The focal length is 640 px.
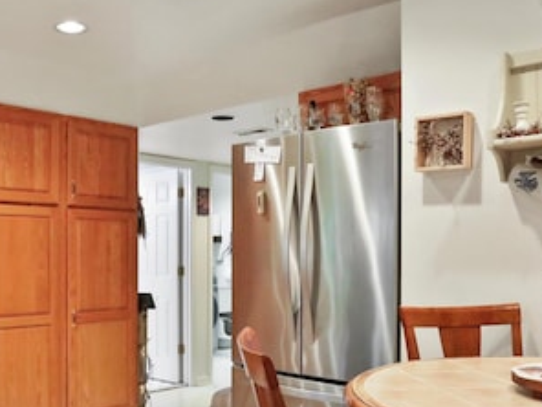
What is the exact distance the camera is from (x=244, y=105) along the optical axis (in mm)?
3959

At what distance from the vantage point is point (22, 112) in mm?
3785

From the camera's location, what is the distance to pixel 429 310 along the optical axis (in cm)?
224

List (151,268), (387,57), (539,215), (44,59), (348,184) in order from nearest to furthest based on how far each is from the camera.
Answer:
1. (539,215)
2. (348,184)
3. (387,57)
4. (44,59)
5. (151,268)

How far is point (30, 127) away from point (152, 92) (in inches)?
36.8

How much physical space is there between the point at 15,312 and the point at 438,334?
247 centimetres

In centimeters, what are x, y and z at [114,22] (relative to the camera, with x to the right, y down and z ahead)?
(-82, -94, 334)

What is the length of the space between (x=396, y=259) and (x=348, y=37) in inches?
52.5

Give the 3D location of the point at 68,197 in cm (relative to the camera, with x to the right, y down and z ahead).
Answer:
(-129, -4, 399)

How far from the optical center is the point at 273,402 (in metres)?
1.22

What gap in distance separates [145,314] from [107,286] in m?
0.64

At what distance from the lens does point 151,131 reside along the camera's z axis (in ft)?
15.4

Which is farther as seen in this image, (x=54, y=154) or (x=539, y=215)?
(x=54, y=154)

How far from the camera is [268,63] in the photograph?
3815 millimetres

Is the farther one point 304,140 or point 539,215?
point 304,140

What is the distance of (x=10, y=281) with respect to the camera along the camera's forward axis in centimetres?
367

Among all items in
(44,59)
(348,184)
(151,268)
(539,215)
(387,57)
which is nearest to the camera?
(539,215)

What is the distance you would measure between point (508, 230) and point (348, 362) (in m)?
0.85

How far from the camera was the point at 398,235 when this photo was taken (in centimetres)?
271

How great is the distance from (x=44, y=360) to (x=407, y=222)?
242 centimetres

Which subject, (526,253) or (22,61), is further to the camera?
(22,61)

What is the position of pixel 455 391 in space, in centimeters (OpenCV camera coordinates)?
(44, 45, 155)

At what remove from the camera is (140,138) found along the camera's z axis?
195 inches
